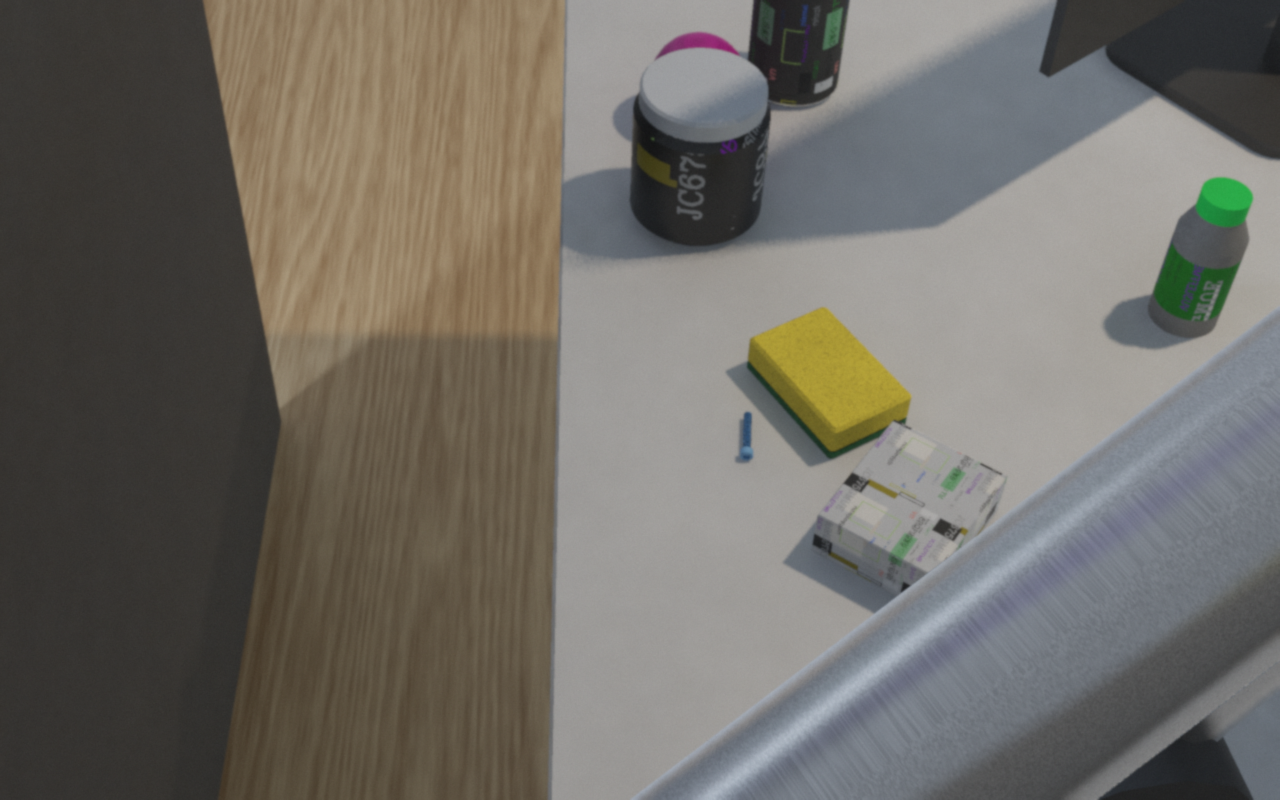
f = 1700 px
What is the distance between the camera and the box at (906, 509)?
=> roughly 91.6 centimetres
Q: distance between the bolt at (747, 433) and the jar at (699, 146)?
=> roughly 18.4 centimetres
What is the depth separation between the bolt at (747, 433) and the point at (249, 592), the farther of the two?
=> roughly 76.4 centimetres
